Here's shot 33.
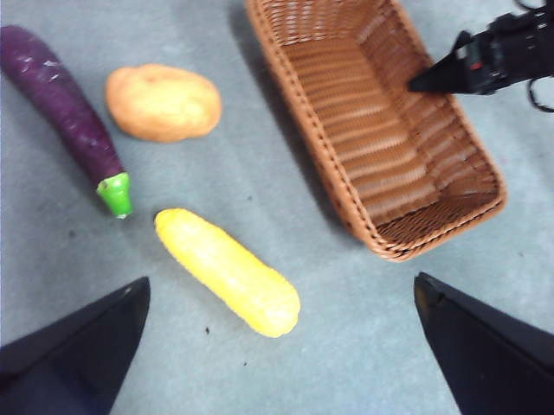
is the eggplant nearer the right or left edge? Left.
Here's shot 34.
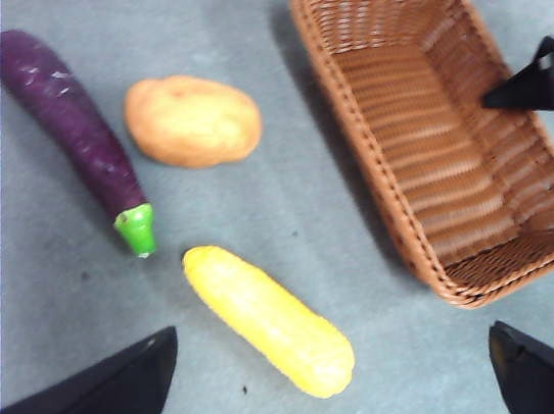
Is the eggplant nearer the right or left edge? Left.
